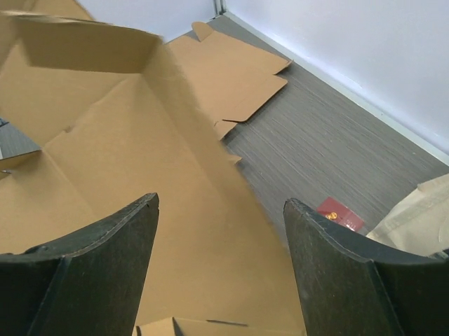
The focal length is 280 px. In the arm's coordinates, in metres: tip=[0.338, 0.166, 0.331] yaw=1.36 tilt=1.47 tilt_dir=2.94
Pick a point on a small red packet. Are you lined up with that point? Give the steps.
Small red packet: pixel (331, 209)
Spot straight below the gripper: (244, 297)
Offset right in the picture ≈ 0.152 m
Offset up in the picture ≈ 0.133 m
Picture right, in the arm's axes = (cos(yaw), sin(yaw)) = (cos(1.36), sin(1.36)) = (0.209, 0.978)
Picture up, in the arm's axes = (-sin(yaw), cos(yaw)) = (-0.978, 0.209)
Move = offset right × picture right + offset up × picture up = 0.152 × (0.209, 0.978) + 0.133 × (-0.978, 0.209) = (-0.098, 0.176) m
Goal = tip + move = (0.338, 0.166) + (-0.098, 0.176) = (0.240, 0.342) m
Length of the move = √((-0.098)² + 0.176²) = 0.201 m
Lined up (within 0.02 m)? 0.201 ≥ 0.02, so no
